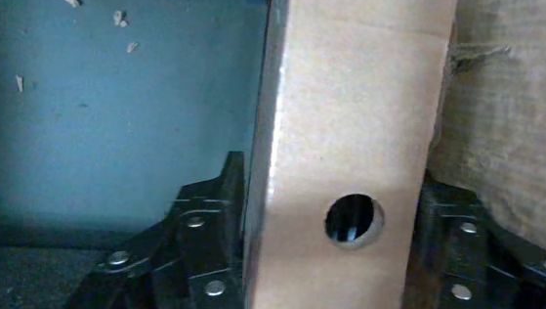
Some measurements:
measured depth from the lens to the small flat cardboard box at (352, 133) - 12 centimetres.
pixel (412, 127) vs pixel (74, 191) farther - Pixel (74, 191).
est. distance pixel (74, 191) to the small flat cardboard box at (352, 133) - 23 centimetres.
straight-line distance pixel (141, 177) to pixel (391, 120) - 21 centimetres.
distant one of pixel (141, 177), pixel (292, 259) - Pixel (141, 177).
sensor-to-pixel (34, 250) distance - 29 centimetres.
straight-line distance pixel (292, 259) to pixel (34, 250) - 23 centimetres.
